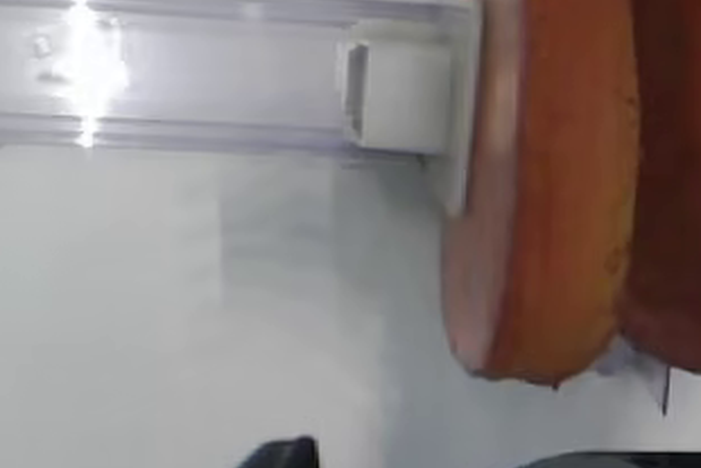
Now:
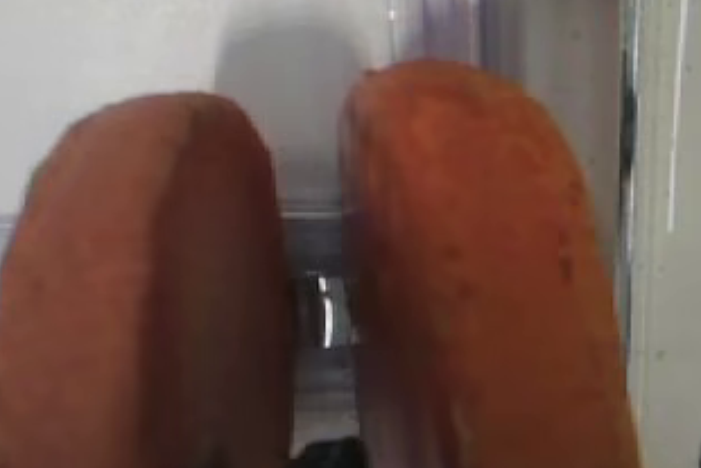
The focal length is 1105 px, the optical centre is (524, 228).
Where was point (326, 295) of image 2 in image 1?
hidden
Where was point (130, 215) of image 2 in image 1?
out of view
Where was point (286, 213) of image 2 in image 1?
hidden
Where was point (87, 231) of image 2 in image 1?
out of view
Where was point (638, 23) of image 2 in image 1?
out of view
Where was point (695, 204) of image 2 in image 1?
out of view
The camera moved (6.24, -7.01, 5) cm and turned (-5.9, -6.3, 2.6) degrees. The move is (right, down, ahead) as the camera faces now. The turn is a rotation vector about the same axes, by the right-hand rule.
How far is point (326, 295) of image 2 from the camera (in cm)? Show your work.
In image 1: hidden, so can't triangulate
Estimated depth ≈ 18.7 cm
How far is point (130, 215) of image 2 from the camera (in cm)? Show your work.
In image 1: out of view, so can't triangulate
Estimated depth ≈ 10.6 cm
